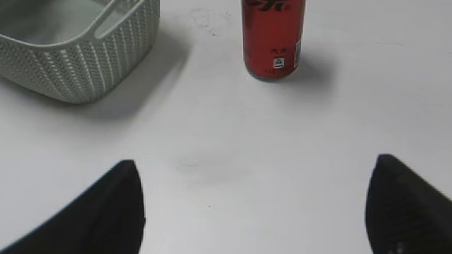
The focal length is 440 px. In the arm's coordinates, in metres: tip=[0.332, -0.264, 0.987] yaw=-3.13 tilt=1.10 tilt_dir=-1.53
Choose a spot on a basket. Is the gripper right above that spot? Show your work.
Basket: pixel (73, 55)
Where the gripper would land: below the image
Gap right in the image ≈ -0.147 m
Gap up in the image ≈ 0.193 m
Image right, in the arm's axes = (cos(yaw), sin(yaw)) = (cos(-3.13), sin(-3.13)) = (-1.000, -0.012)
Image up, in the arm's axes = (-sin(yaw), cos(yaw)) = (0.012, -1.000)
Move = gap right * image right + gap up * image up = -0.147 * (-1.000, -0.012) + 0.193 * (0.012, -1.000) = (0.149, -0.191) m
Goal = tip + move = (0.332, -0.264) + (0.149, -0.191) = (0.481, -0.455) m
Distance to move = sqrt(0.149^2 + (-0.191)^2) = 0.242 m
Lined up (within 0.02 m)? 0.242 >= 0.02, so no
